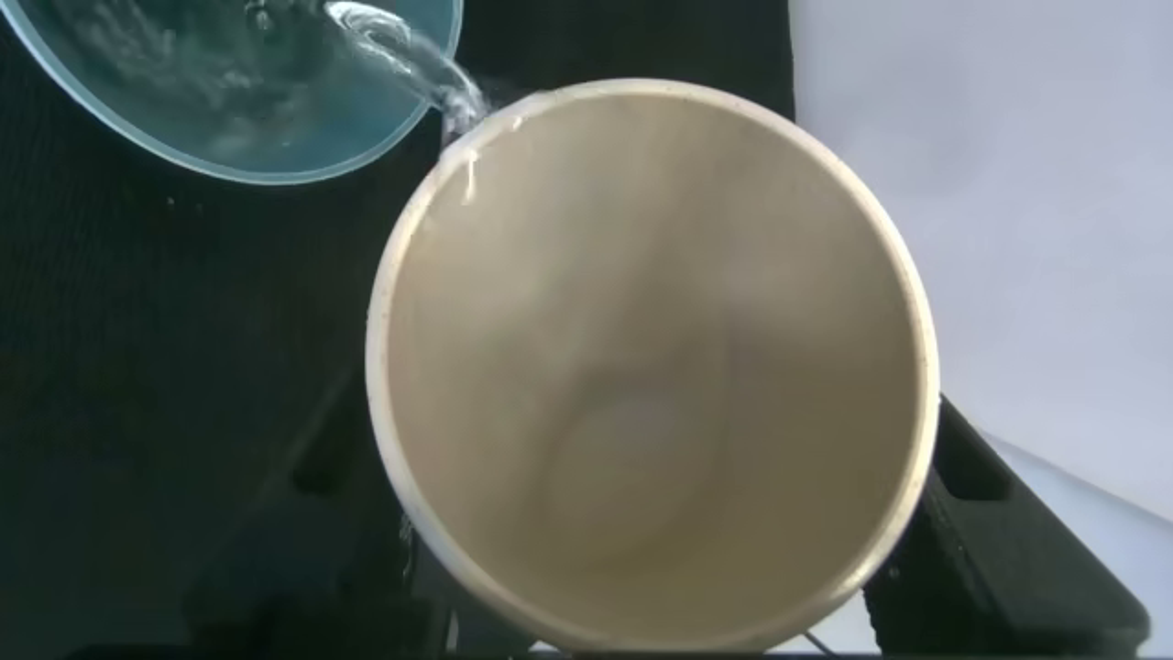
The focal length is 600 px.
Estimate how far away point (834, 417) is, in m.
0.09
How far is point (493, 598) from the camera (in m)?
0.06
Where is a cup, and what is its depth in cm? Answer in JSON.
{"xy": [735, 369], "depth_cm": 11.5}
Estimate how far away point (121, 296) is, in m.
0.19
